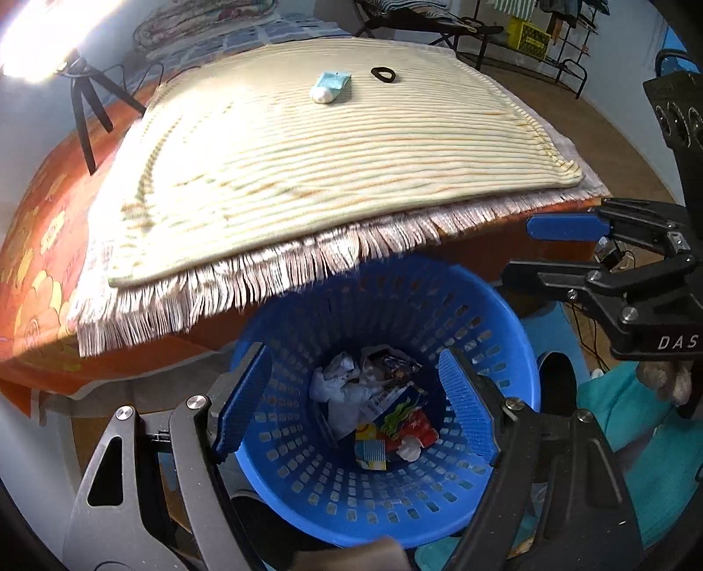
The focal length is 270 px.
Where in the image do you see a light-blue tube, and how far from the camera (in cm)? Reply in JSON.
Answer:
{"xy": [330, 86], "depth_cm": 24.3}

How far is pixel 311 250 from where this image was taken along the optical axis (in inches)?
6.49

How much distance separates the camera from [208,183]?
0.605ft

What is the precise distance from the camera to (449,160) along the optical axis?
0.690ft

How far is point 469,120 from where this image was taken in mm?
253

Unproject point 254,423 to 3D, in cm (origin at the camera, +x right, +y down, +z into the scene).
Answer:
(-7.8, 11.5, 18.2)

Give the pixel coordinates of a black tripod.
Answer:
[94,105]

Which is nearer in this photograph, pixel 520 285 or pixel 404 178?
pixel 520 285

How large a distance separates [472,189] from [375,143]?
0.297 ft

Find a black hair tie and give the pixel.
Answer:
[383, 74]

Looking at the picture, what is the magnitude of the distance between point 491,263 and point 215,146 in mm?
319

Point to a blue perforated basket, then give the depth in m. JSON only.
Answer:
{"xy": [492, 308], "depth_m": 0.212}

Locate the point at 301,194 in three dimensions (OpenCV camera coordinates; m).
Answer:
(-0.036, -0.058, 0.180)

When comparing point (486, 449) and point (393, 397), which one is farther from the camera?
point (393, 397)

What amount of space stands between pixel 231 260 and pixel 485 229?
184 mm

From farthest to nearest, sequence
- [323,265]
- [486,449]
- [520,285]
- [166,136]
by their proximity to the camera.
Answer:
[166,136]
[323,265]
[520,285]
[486,449]

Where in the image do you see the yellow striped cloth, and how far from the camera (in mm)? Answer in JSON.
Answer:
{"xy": [334, 163], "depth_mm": 198}

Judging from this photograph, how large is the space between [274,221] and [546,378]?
0.520 meters

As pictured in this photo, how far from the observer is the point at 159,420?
0.061 m

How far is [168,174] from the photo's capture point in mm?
188

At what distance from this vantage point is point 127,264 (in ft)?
0.478

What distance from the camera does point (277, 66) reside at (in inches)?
12.09
